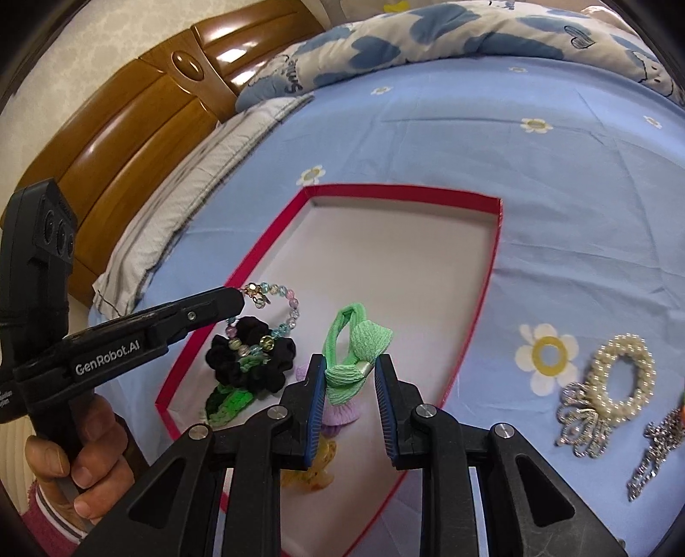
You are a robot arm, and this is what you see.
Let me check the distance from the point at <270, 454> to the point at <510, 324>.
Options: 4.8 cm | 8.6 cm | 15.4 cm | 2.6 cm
15.4 cm
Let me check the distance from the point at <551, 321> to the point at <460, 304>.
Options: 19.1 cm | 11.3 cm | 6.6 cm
6.6 cm
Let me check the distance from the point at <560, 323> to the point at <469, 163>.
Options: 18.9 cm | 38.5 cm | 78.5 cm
18.9 cm
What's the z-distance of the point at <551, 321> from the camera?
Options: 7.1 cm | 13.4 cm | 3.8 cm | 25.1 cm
13.4 cm
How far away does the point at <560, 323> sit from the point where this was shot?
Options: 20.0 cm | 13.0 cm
13.0 cm
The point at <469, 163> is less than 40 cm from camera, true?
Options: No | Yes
Yes
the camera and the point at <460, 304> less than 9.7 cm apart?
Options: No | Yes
No
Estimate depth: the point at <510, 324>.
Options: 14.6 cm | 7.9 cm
14.6 cm
